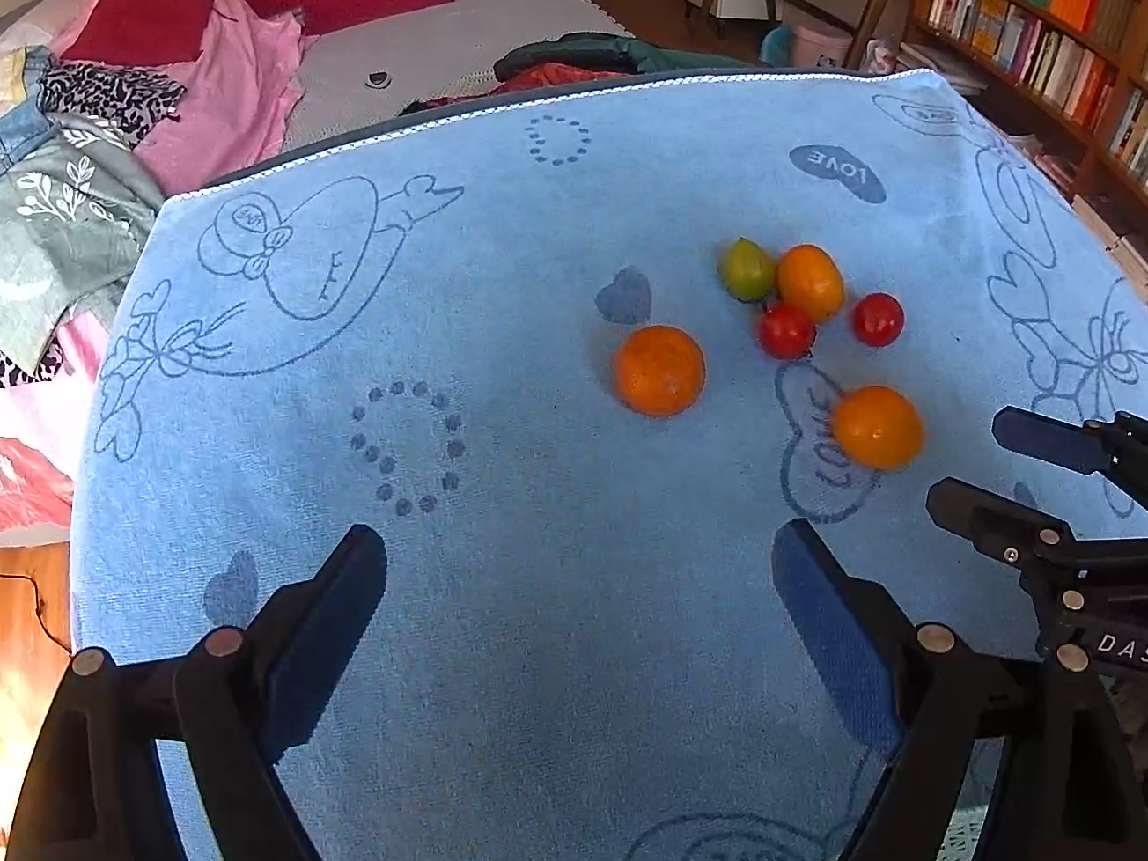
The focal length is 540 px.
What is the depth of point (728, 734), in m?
0.16
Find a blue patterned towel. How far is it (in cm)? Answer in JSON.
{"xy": [582, 725], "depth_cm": 16.7}
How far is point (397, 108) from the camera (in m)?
1.11
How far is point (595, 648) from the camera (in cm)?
18.3
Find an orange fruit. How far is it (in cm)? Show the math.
Location: (660, 368)
Edge pixels: (614, 371), (705, 371)
Apparent span = 705 - 614 = 91 px
True span ≈ 3.9 cm
Depth = focal length · true span / apparent span = 540 · 3.9 / 91 = 23.1 cm
